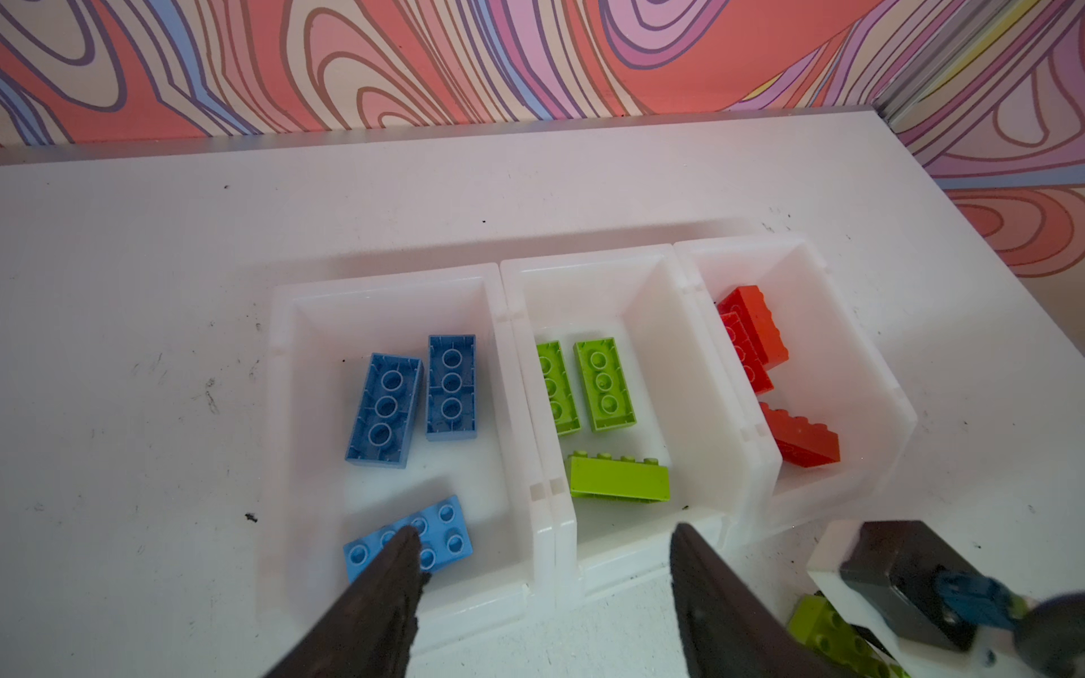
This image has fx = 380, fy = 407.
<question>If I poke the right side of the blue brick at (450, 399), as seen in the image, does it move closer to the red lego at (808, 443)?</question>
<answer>no</answer>
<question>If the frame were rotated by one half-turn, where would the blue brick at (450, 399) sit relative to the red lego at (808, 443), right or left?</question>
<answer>right</answer>
